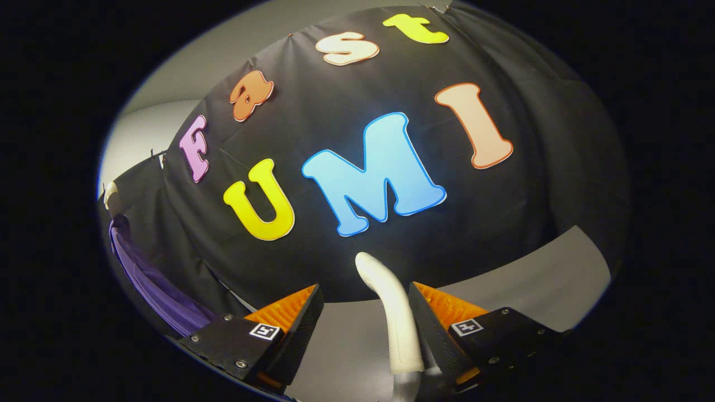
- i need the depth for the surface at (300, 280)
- 67.4 cm
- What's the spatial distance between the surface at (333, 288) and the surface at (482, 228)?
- 60.5 cm
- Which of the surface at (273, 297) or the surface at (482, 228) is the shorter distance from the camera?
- the surface at (482, 228)
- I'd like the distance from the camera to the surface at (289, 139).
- 51.0 cm
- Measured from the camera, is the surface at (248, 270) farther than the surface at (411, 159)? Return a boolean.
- true
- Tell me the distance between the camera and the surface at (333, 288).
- 67.0 cm
